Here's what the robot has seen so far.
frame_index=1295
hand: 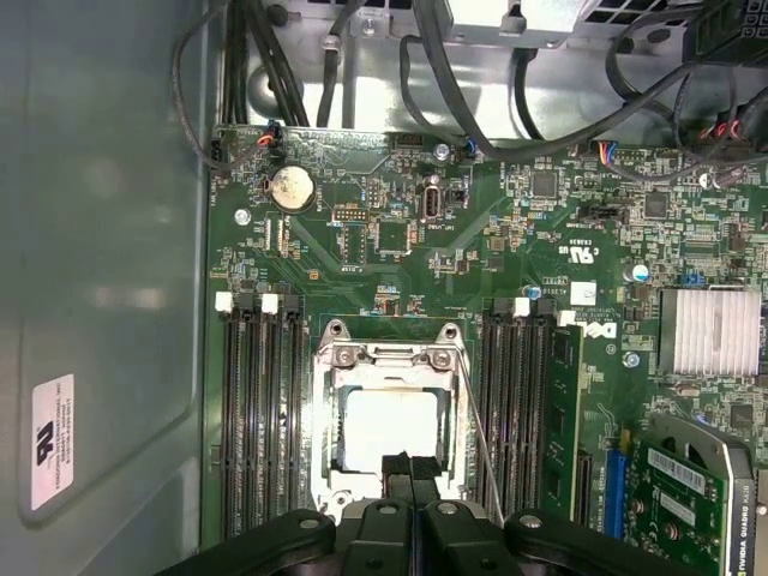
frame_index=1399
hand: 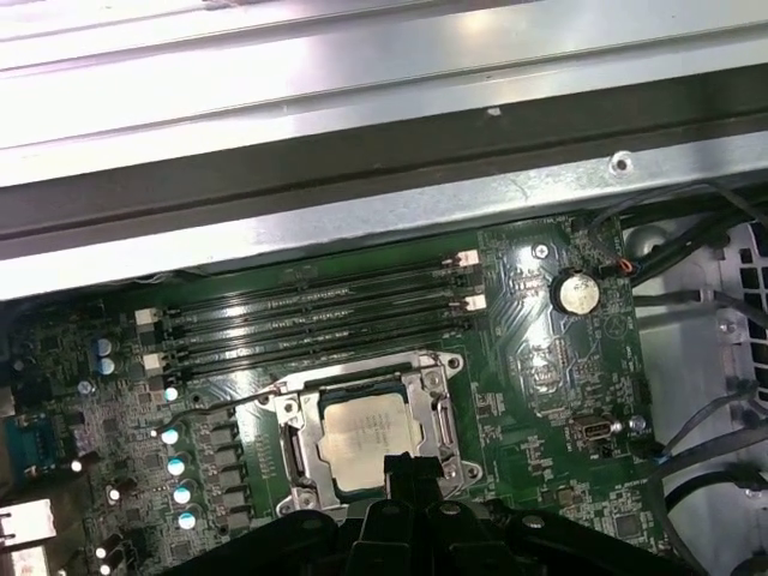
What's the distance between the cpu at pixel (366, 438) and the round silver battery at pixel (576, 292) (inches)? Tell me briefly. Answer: Estimated: 4.9 inches.
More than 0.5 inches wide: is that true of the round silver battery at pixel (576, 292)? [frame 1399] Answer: yep
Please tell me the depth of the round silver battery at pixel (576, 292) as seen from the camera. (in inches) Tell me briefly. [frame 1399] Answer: Roughly 9.2 inches from the viewpoint.
